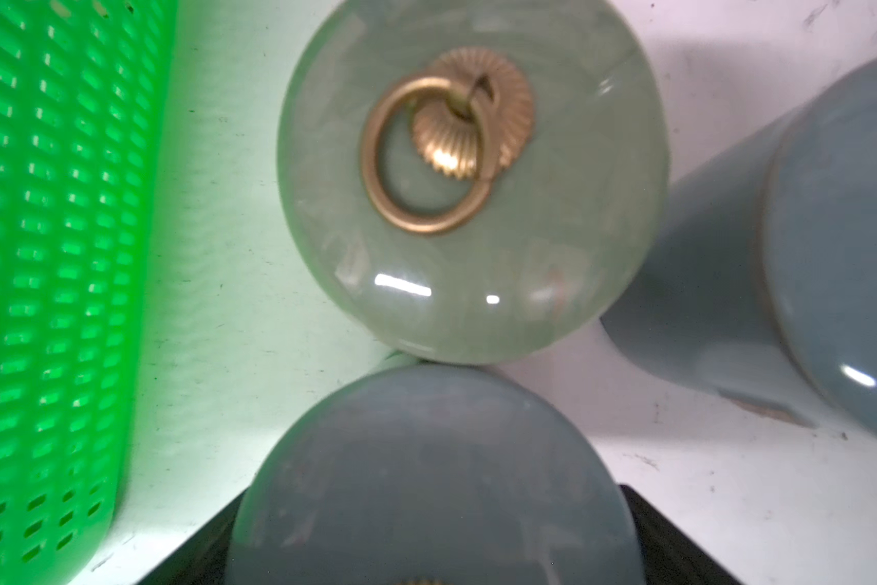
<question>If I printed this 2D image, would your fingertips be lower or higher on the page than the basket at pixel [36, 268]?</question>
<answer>In the 2D image, the fingertips appear lower than the basket at pixel [36, 268].</answer>
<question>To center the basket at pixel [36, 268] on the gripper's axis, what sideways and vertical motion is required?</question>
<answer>It's 12.2 cm left and 5.0 cm up in the gripper's frame.</answer>
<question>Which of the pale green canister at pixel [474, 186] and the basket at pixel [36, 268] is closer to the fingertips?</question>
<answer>The answer is the pale green canister.</answer>
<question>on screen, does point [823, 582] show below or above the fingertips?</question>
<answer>Point [823, 582] appears below the fingertips in the photo.</answer>
